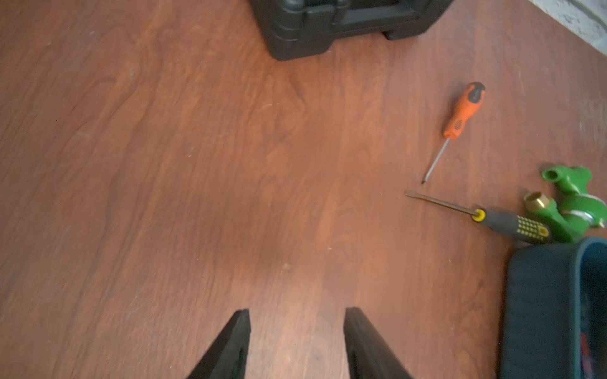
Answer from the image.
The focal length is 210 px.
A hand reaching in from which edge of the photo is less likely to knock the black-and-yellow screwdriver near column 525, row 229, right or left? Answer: left
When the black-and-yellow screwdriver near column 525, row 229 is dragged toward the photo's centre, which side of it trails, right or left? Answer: right
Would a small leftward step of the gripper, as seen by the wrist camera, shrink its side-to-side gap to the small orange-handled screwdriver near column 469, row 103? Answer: no
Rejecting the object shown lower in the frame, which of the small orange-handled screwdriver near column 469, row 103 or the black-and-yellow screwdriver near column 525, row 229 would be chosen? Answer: the small orange-handled screwdriver
